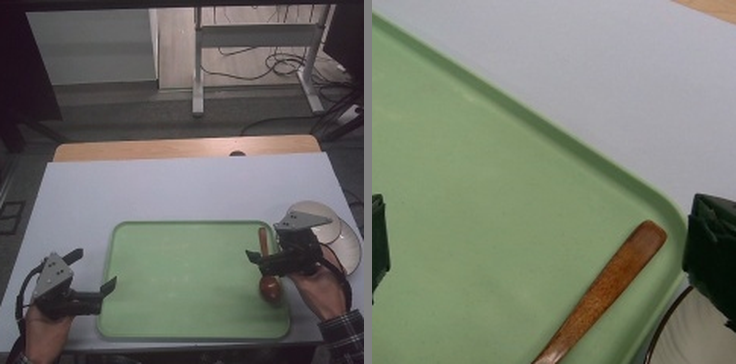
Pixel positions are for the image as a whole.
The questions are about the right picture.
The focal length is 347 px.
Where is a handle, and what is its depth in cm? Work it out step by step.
Pixel: (600, 303)
Edge pixels: (580, 300), (600, 317)
Apparent size = sqrt((600 - 580)^2 + (317 - 300)^2) = 26 px
Physical size: about 1.2 cm
Distance from the camera = focal length * physical size / apparent size = 347 * 1.2 / 26 = 16.0 cm
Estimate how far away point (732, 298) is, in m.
0.077
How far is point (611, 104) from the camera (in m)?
0.259
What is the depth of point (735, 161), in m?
0.231
